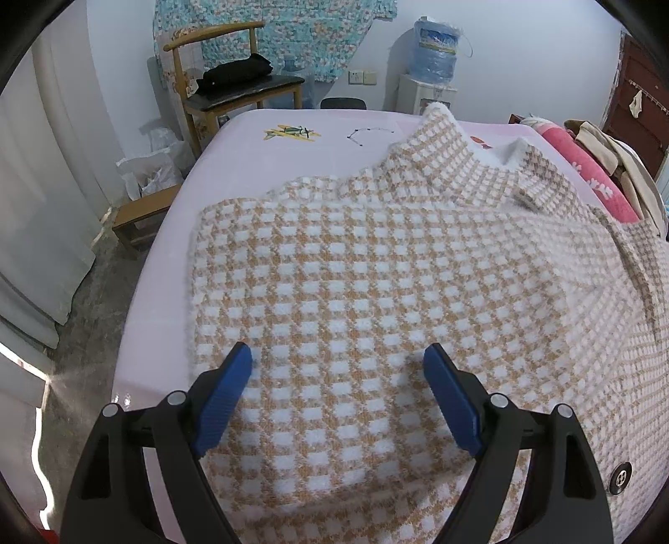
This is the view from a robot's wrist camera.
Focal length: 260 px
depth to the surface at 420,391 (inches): 4
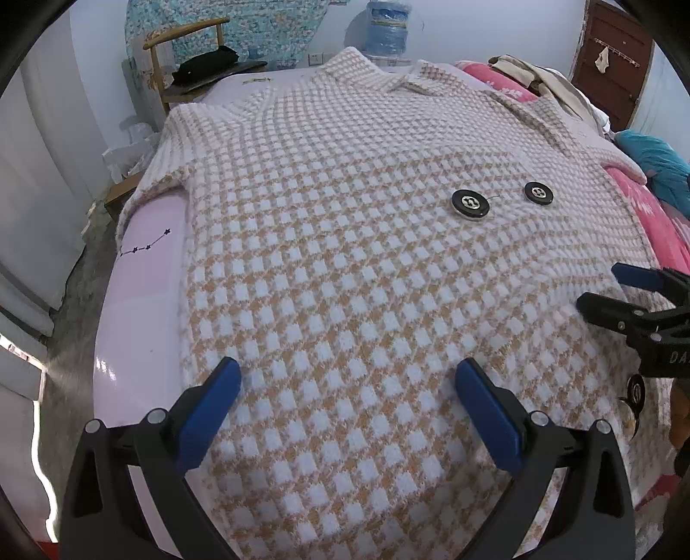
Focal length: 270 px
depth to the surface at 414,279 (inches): 5
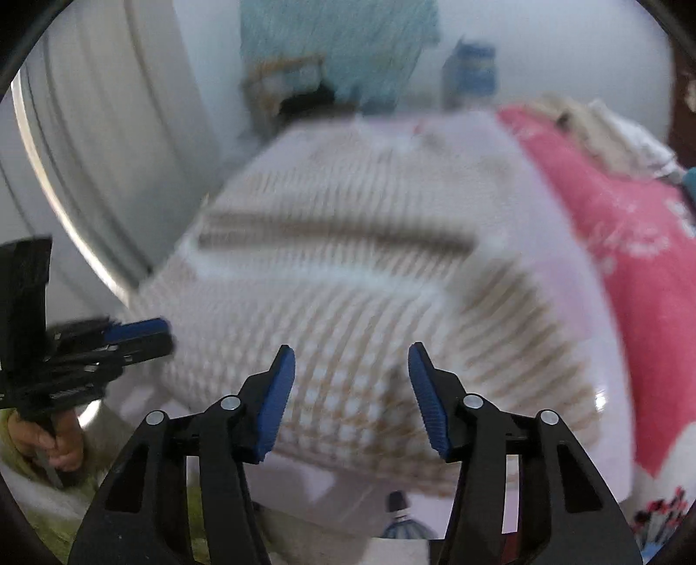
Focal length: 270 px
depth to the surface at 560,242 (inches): 9
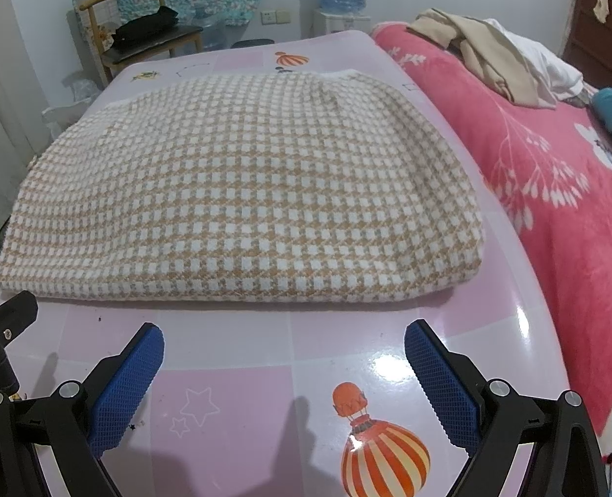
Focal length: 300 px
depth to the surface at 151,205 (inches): 9
